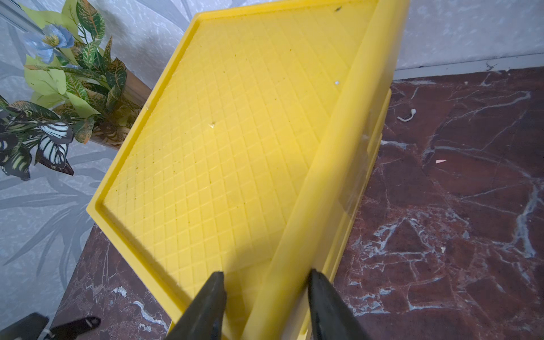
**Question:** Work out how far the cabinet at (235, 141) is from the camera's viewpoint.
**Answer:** Roughly 130 millimeters

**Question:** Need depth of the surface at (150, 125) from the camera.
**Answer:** Roughly 186 millimeters

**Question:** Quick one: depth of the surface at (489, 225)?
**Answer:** Roughly 223 millimeters

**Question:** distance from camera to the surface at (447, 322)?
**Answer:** Roughly 213 millimeters

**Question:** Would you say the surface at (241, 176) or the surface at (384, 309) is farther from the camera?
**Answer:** The surface at (384, 309)

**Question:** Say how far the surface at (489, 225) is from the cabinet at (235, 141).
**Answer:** Roughly 306 millimeters

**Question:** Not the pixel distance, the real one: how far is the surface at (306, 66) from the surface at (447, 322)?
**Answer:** Roughly 297 millimeters

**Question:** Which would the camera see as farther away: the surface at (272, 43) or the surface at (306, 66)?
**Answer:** The surface at (272, 43)

